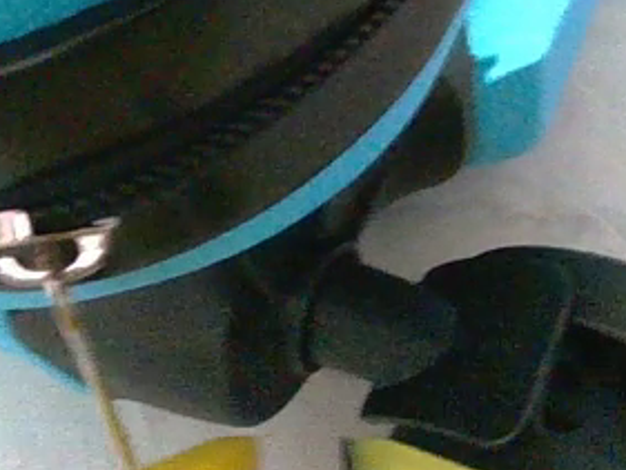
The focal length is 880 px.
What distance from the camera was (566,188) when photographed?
0.205 metres

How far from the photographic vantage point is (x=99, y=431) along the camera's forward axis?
0.643 feet

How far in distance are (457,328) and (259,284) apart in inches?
1.26

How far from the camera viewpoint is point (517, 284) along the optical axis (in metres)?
0.140

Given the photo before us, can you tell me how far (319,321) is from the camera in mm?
148

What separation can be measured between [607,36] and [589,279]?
108mm

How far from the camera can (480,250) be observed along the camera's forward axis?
20.1 centimetres

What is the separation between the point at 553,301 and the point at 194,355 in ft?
0.182

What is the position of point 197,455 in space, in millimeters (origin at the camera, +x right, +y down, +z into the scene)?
(-11, 21, 87)

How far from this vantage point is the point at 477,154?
19.4 cm

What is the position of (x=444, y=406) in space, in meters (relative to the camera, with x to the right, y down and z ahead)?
(0.019, 0.025, 0.133)

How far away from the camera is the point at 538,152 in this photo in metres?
0.210

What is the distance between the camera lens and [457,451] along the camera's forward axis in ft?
0.425

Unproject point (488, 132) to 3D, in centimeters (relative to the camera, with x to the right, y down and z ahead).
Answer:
(3.7, -2.2, 18.4)

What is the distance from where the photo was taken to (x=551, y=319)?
13.4 cm
